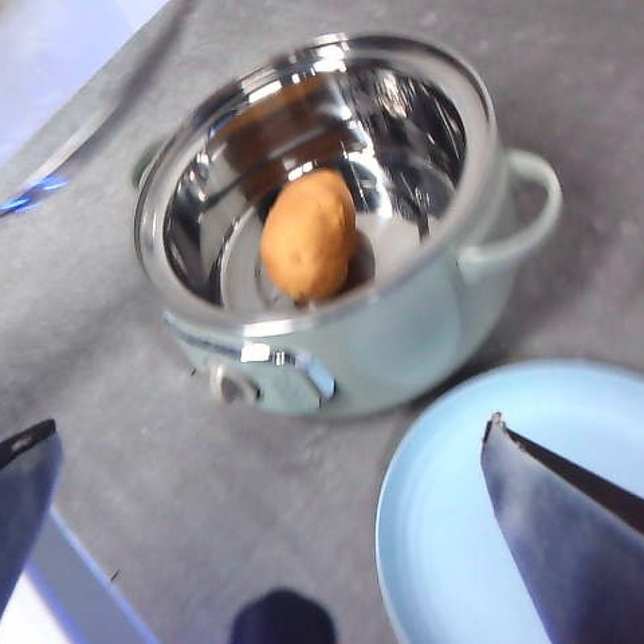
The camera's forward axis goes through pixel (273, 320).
What move, in centimetres along the camera axes (x right, y down, z forward), would bring the gripper's fingertips exactly to the potato? -> (2.1, -8.1, 25.9)
If the camera's axes are x right, y down, z forward, what are the coordinates of the steamer relative to the camera, in centimetres? -> (5.3, 1.0, 32.9)
